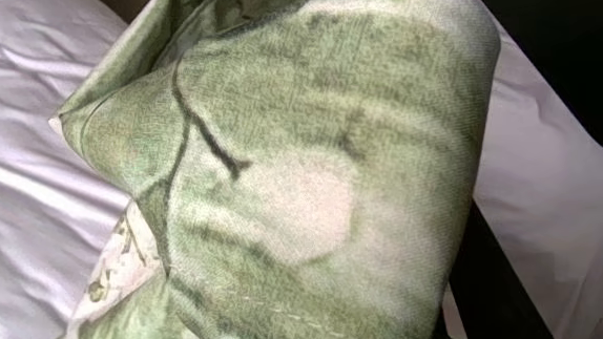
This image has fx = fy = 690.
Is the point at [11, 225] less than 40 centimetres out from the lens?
no

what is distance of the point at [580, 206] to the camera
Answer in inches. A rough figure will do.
46

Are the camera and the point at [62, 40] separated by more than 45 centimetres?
yes

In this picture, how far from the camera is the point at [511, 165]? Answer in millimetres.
1200

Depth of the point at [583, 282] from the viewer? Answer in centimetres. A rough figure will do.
120

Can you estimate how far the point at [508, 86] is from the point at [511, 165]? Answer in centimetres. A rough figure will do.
14

